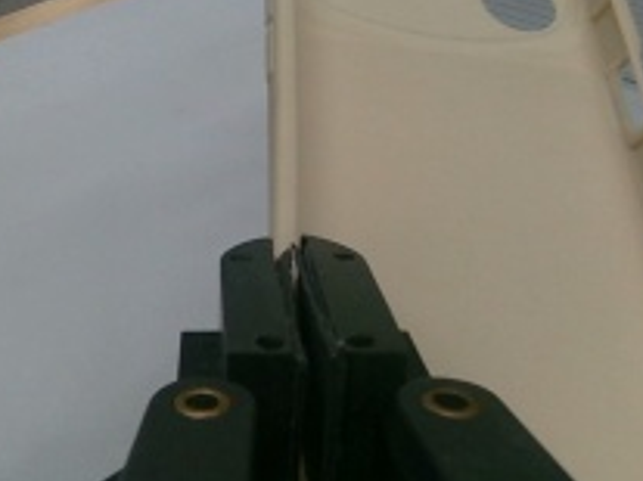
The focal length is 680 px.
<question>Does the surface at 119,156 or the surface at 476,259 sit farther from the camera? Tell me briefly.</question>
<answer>That's the surface at 119,156.</answer>
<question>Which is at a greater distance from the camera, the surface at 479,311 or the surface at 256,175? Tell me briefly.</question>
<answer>The surface at 256,175, by depth.</answer>
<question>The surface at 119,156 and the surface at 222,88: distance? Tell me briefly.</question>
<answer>approx 7.3 cm</answer>
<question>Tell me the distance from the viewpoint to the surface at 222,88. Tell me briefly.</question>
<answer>Maybe 34.6 cm.</answer>
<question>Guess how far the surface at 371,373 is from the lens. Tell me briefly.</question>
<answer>That's 7.3 cm.</answer>
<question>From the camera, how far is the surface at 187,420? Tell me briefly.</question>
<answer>It's about 6.3 cm away.</answer>
